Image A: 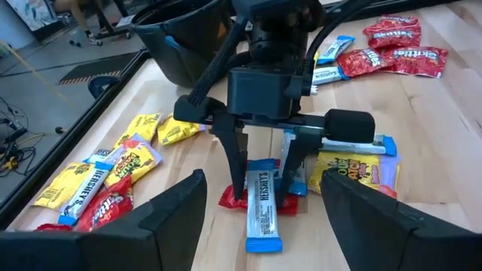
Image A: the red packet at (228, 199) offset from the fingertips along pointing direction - 5.1 inches
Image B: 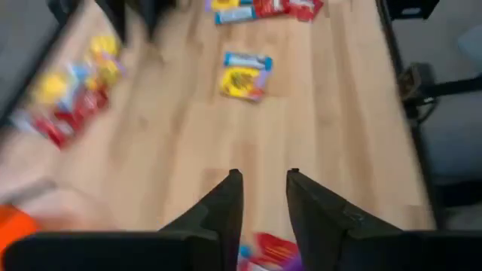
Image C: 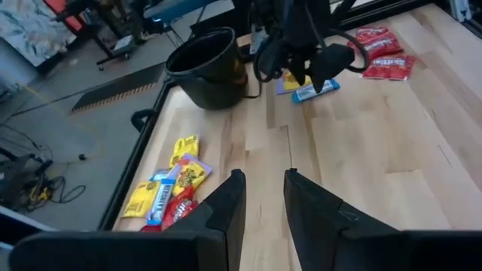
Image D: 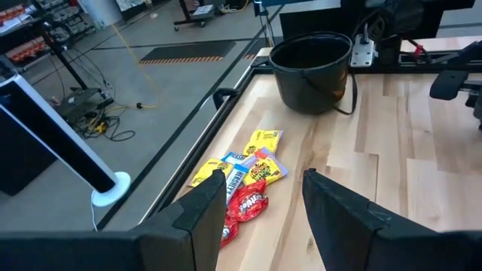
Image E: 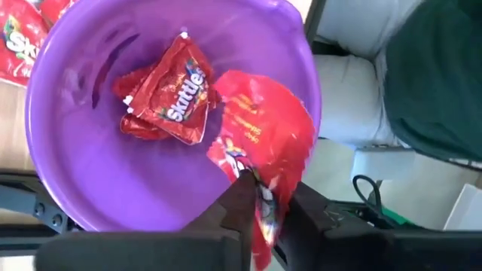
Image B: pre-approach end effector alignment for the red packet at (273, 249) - 1.2 inches right and 7.5 inches down
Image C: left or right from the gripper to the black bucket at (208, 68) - left
